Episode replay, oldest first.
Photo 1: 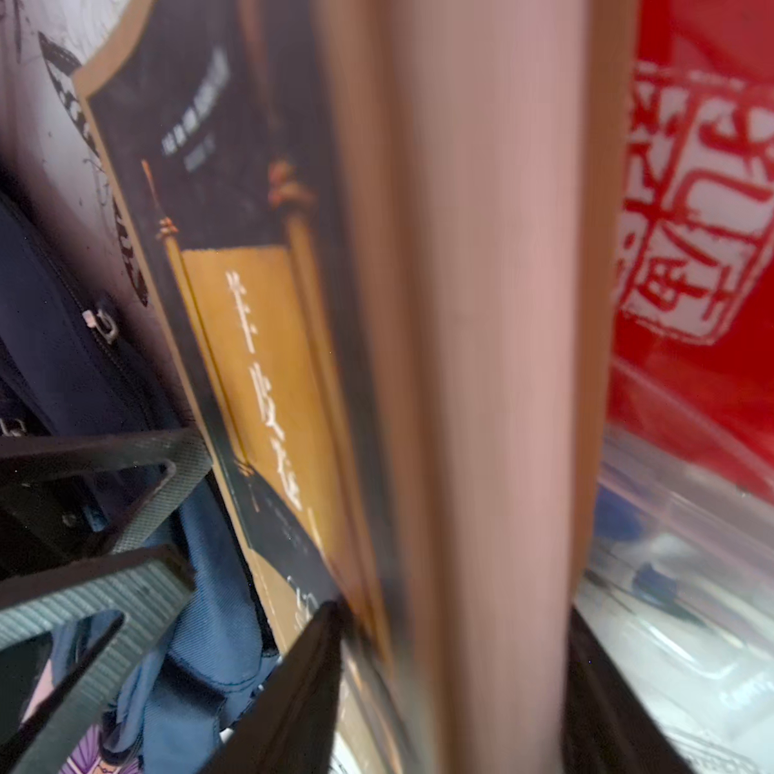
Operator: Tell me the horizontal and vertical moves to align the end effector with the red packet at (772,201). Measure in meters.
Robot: right 0.051 m, up 0.080 m
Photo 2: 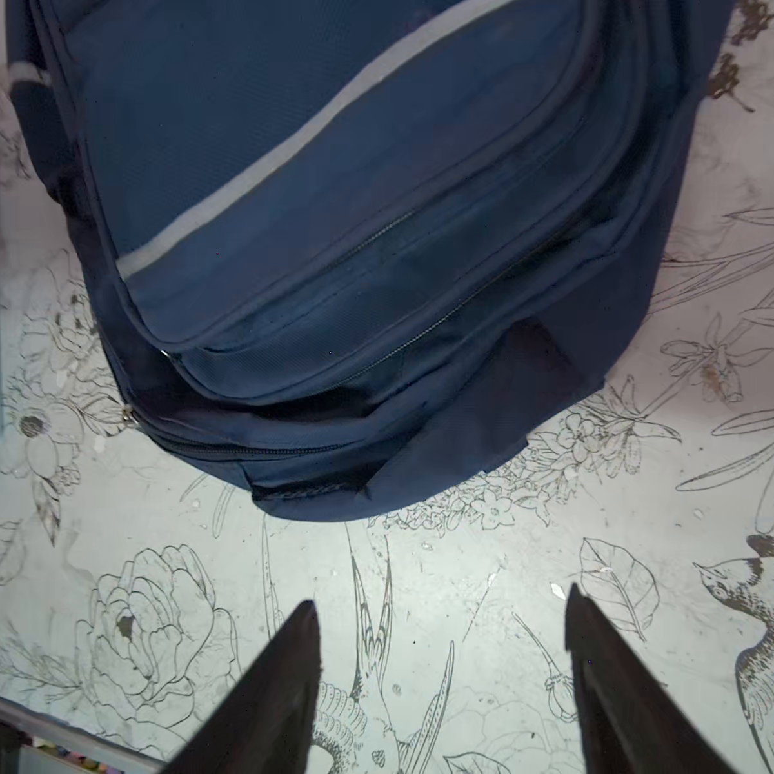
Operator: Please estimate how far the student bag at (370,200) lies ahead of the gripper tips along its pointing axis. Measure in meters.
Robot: about 0.105 m
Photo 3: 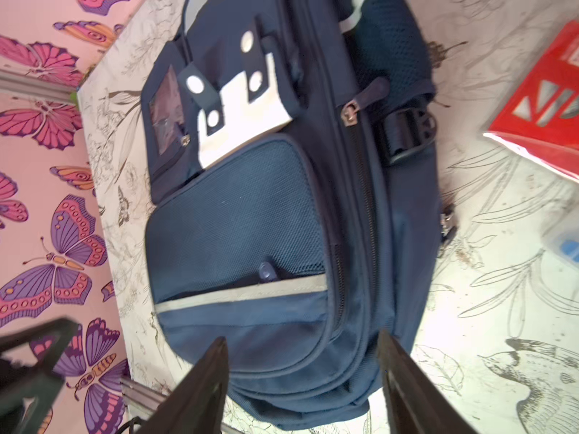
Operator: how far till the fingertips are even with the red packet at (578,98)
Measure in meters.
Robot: about 0.112 m
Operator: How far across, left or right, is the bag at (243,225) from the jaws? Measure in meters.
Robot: left 0.047 m
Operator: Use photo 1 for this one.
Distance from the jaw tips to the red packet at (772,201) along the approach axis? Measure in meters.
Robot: about 0.008 m
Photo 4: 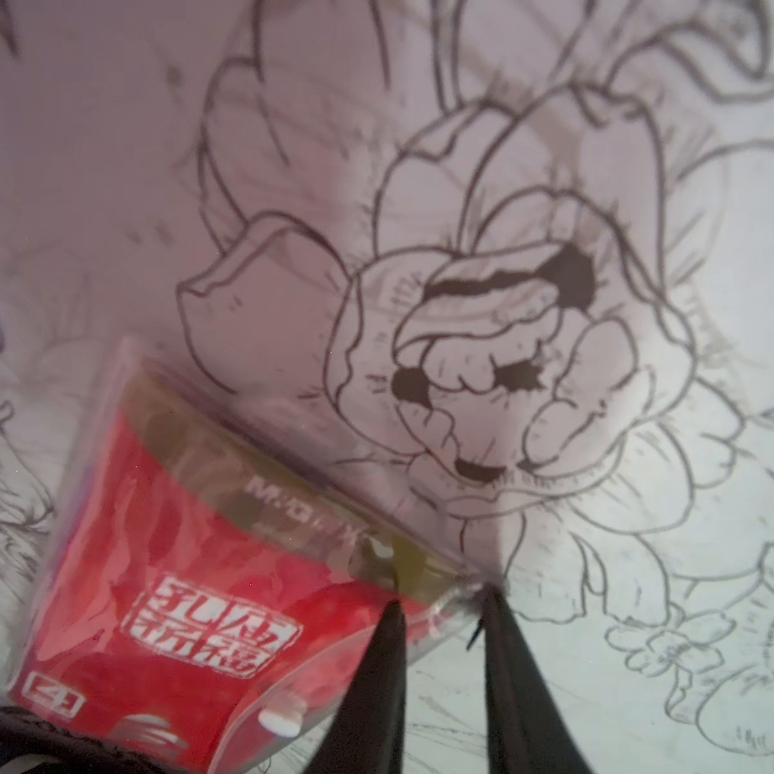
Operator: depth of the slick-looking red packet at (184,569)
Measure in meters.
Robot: about 0.095 m
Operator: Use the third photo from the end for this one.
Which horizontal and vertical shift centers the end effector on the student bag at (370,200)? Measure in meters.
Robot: left 0.024 m, up 0.070 m
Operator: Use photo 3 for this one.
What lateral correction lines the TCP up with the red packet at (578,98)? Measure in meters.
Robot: right 0.184 m
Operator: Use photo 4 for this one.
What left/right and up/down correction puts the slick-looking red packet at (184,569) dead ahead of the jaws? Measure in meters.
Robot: left 0.055 m, up 0.010 m
